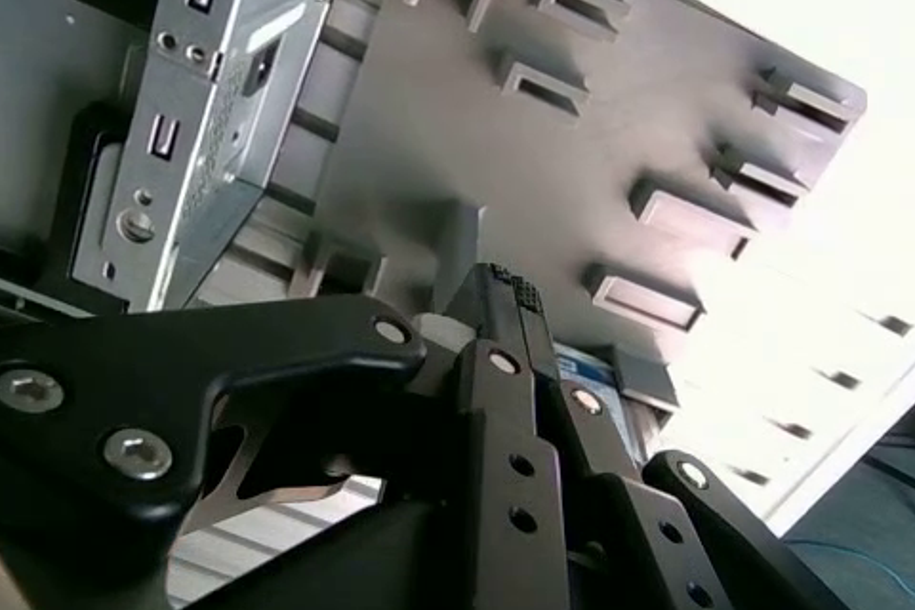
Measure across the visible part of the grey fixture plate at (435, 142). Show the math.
True span ~ 19.6 cm
Opposite edges: (363, 62), (735, 251)
Span in the image = sqrt((735 - 363)**2 + (251 - 62)**2) = 417 px
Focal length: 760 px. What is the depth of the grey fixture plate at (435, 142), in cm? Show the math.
Distance = focal length * true span / span in the image = 760 * 19.6 / 417 = 35.7 cm
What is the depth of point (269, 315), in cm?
10.5
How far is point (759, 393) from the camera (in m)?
0.425
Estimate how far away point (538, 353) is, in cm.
13.7
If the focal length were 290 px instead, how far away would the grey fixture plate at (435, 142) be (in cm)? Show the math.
Distance = focal length * true span / span in the image = 290 * 19.6 / 417 = 13.6 cm
